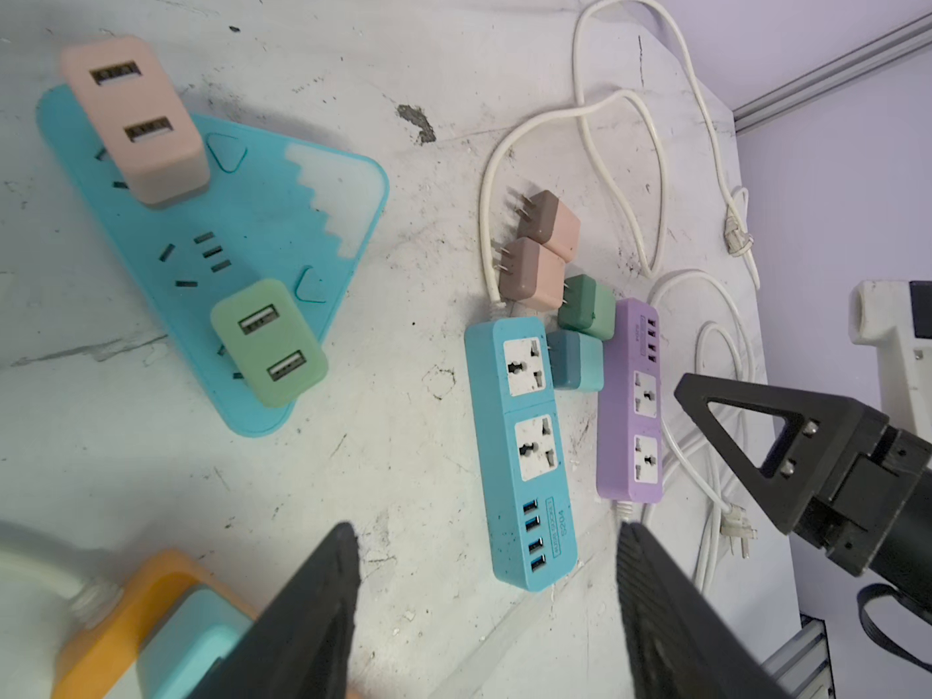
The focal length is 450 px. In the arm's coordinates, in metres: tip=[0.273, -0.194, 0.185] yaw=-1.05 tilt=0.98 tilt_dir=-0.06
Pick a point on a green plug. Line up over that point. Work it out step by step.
Green plug: pixel (270, 342)
Going straight down, the gripper lands at: (271, 492)
Offset right in the image ≈ -0.029 m
Offset up in the image ≈ 0.052 m
Image right, in the arm's axes = (cos(yaw), sin(yaw)) = (cos(-1.05), sin(-1.05)) = (0.498, -0.867)
Image up, in the arm's axes = (-sin(yaw), cos(yaw)) = (0.867, 0.498)
Move = offset right * image right + offset up * image up = -0.029 * (0.498, -0.867) + 0.052 * (0.867, 0.498) = (0.031, 0.051) m
New position = tip + move = (0.273, -0.194) + (0.031, 0.051) = (0.304, -0.143) m
Length of the move = sqrt(0.031^2 + 0.051^2) = 0.060 m
Lined up to begin with (within 0.02 m)? 0.060 >= 0.02, so no
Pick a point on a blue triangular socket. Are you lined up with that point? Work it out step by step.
Blue triangular socket: pixel (255, 228)
Going straight down, the gripper lands at: (271, 492)
Offset right in the image ≈ -0.032 m
Offset up in the image ≈ 0.107 m
Image right, in the arm's axes = (cos(yaw), sin(yaw)) = (cos(-1.05), sin(-1.05)) = (0.498, -0.867)
Image up, in the arm's axes = (-sin(yaw), cos(yaw)) = (0.867, 0.498)
Move = offset right * image right + offset up * image up = -0.032 * (0.498, -0.867) + 0.107 * (0.867, 0.498) = (0.077, 0.081) m
New position = tip + move = (0.273, -0.194) + (0.077, 0.081) = (0.350, -0.113) m
Length of the move = sqrt(0.077^2 + 0.081^2) = 0.112 m
Lined up (within 0.02 m)? 0.112 >= 0.02, so no
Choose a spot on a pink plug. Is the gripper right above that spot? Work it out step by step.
Pink plug: pixel (136, 118)
Going straight down, the gripper lands at: (271, 492)
Offset right in the image ≈ -0.078 m
Offset up in the image ≈ 0.114 m
Image right, in the arm's axes = (cos(yaw), sin(yaw)) = (cos(-1.05), sin(-1.05)) = (0.498, -0.867)
Image up, in the arm's axes = (-sin(yaw), cos(yaw)) = (0.867, 0.498)
Move = offset right * image right + offset up * image up = -0.078 * (0.498, -0.867) + 0.114 * (0.867, 0.498) = (0.060, 0.124) m
New position = tip + move = (0.273, -0.194) + (0.060, 0.124) = (0.333, -0.070) m
Length of the move = sqrt(0.060^2 + 0.124^2) = 0.138 m
Lined up (within 0.02 m)? 0.138 >= 0.02, so no
